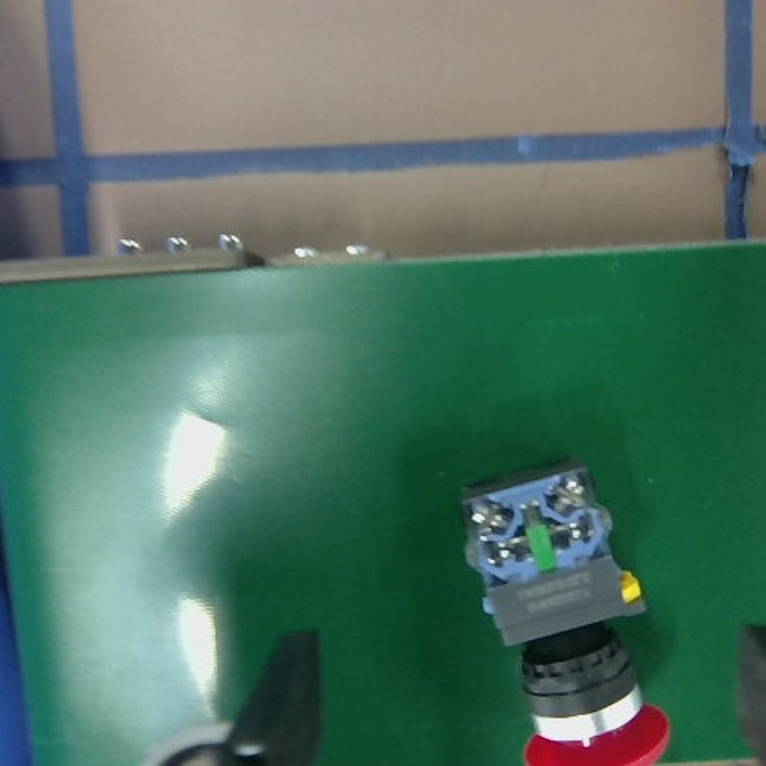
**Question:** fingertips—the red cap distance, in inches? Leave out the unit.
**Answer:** 2.9

